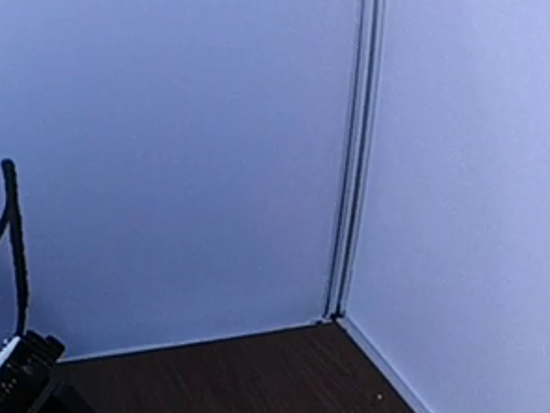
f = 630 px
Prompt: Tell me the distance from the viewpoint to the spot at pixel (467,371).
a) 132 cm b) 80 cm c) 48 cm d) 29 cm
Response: b

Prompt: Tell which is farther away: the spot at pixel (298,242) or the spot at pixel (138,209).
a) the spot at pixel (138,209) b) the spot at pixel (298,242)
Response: b

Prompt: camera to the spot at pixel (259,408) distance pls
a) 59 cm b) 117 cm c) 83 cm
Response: c

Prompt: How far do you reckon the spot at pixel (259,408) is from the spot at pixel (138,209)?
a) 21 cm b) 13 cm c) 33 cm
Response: c

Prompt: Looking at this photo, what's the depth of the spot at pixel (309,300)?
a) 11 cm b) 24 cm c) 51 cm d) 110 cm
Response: d

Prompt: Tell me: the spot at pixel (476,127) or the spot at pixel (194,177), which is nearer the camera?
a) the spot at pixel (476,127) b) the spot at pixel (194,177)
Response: a

